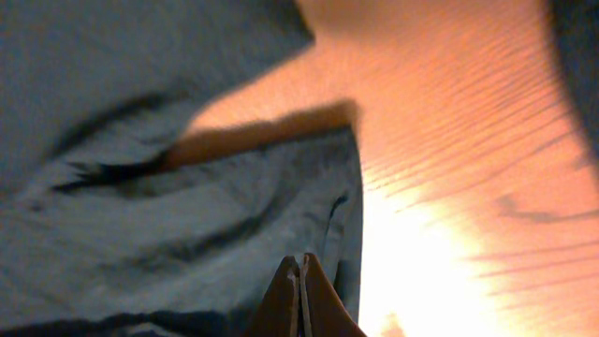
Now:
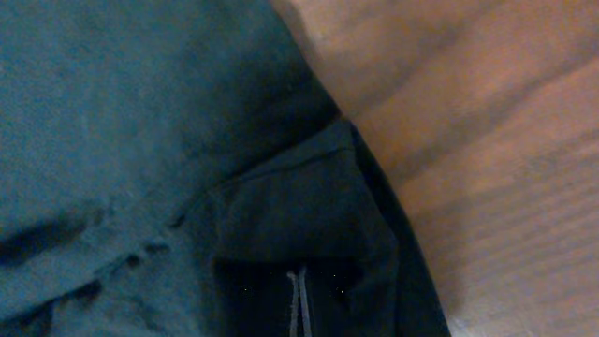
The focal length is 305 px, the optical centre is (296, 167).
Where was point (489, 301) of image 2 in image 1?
[349, 32]
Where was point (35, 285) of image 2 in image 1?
[115, 64]
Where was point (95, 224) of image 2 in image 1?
[149, 21]
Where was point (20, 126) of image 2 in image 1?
out of view
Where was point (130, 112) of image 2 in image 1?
out of view
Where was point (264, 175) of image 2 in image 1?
out of view
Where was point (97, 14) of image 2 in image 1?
out of view
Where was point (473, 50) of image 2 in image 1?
out of view
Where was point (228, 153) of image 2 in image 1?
out of view
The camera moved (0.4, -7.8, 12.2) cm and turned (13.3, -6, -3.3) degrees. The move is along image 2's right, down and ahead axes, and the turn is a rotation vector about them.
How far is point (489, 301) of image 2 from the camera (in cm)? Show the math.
In image 1: (349, 32)
Lens distortion: small
Without the rotation = (349, 32) rotated by (-13.3, 6, 3.3) degrees = (383, 112)
Shift in y = 112 - 301 = -189 px
Pixels from centre = 112 - 167 = -55 px
Depth = (focal length · move down - pixels from centre · move ahead) / shift = (305 · (-7.8) - (-55) · 12.2) / (-189) = (-2379 - (-671)) / (-189) = -1708 / (-189) = 9.0 cm
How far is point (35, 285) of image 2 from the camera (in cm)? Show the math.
In image 1: (115, 64)
Lens distortion: small
Without the rotation = (115, 64) rotated by (-13.3, 6, 3.3) degrees = (167, 133)
Shift in y = 133 - 285 = -152 px
Pixels from centre = 133 - 167 = -34 px
Depth = (focal length · move down - pixels from centre · move ahead) / shift = (305 · (-7.8) - (-34) · 12.2) / (-152) = (-2379 - (-414.8)) / (-152) = -1964.2 / (-152) = 12.9 cm
